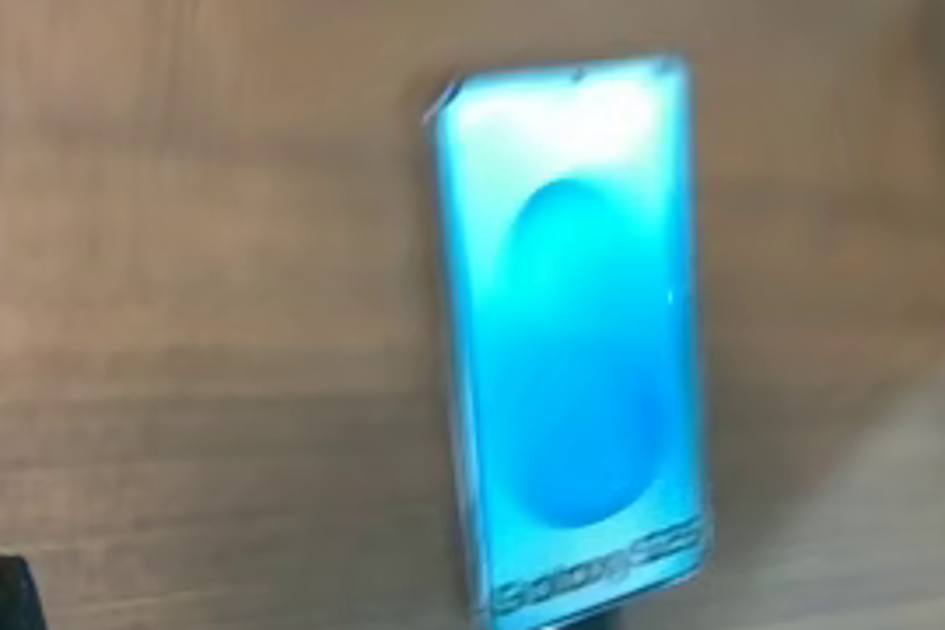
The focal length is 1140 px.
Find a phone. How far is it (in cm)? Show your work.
Location: (561, 141)
Endpoints: (557, 67), (594, 611)
Span in the image = sqrt((594 - 557)^2 + (611 - 67)^2) = 545 px
Actual span ≈ 14.8 cm
Depth = focal length * actual span / span in the image = 1140 * 14.8 / 545 = 31.0 cm
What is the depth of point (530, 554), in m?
0.297
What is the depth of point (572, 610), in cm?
30.7
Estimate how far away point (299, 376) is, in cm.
26.4
